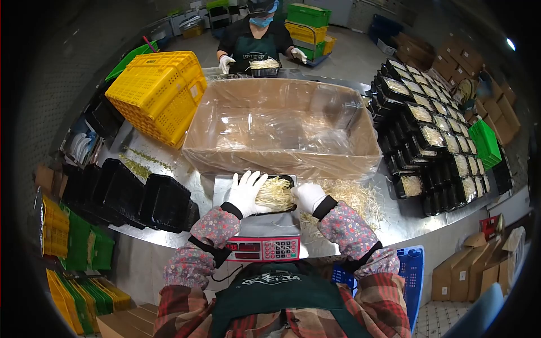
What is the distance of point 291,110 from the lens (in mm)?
888

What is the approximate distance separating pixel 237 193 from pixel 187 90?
53.3 centimetres

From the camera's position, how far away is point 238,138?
793 millimetres

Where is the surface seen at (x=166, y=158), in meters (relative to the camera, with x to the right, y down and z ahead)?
(-0.558, -0.045, 0.747)

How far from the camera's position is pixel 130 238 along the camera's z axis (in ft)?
3.543

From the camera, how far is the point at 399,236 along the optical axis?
614mm

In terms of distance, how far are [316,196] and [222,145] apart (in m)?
0.523

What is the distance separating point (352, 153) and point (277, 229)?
0.523m

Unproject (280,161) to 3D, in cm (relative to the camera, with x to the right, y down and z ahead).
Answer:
(1.0, -1.9, 58.7)

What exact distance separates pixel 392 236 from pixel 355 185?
0.317 meters

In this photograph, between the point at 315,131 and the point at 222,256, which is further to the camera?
the point at 315,131

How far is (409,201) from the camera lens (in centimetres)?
67.5

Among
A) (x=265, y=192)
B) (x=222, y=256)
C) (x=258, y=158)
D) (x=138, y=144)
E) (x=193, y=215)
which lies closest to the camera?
(x=222, y=256)

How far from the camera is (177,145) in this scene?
76.6cm

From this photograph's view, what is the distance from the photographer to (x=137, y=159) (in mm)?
736

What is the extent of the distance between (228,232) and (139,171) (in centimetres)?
69.9

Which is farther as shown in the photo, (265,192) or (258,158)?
(258,158)

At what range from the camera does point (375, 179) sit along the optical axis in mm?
742

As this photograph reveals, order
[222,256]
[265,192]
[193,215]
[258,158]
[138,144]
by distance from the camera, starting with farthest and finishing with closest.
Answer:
1. [138,144]
2. [193,215]
3. [258,158]
4. [265,192]
5. [222,256]

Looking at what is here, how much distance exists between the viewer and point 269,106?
2.912 feet

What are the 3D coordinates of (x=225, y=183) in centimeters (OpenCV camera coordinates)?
(-18.4, 5.7, 60.1)

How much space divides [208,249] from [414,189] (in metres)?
0.896

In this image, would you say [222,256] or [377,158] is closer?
[222,256]
